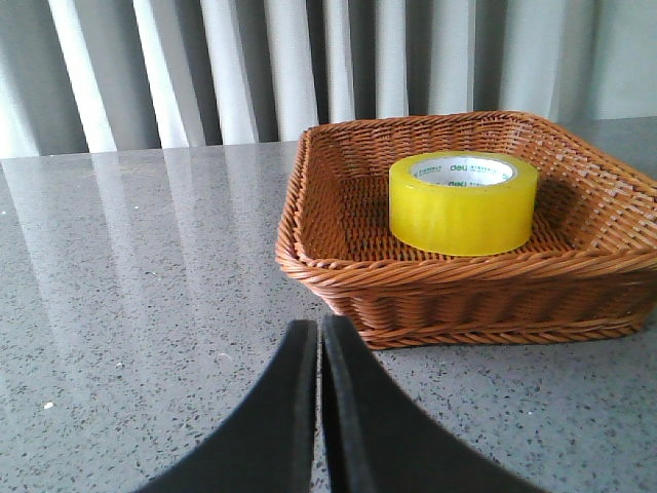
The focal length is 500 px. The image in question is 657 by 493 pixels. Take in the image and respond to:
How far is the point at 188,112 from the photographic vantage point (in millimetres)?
752

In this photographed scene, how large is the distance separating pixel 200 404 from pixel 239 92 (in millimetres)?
557

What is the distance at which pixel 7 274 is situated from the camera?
420 mm

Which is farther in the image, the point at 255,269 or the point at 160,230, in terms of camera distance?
the point at 160,230

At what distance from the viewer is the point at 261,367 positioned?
290mm

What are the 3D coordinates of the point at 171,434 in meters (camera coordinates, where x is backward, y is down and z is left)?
(-0.249, 0.104, 0.077)

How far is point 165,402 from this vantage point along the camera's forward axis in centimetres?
27.0

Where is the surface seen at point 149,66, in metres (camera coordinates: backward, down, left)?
(-0.721, -0.224, 0.256)

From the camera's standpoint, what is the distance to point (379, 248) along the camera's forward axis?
39.9cm

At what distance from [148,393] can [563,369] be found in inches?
8.83

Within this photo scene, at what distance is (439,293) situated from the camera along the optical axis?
256mm

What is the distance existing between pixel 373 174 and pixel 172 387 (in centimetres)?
33.2

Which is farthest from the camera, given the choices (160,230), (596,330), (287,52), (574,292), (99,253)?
(287,52)

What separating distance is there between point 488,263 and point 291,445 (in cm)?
20.0

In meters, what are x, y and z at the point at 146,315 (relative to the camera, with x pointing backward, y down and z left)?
(-0.348, 0.063, 0.126)

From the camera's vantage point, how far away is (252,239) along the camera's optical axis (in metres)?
0.45

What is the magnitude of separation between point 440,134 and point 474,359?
31.1 centimetres

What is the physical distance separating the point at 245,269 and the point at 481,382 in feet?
0.66

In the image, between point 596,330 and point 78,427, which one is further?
point 596,330

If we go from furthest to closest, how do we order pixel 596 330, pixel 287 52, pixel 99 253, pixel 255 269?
pixel 287 52 > pixel 99 253 > pixel 255 269 > pixel 596 330

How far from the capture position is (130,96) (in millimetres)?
757

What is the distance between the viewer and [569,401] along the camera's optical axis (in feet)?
0.82

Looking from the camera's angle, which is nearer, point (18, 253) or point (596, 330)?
point (596, 330)
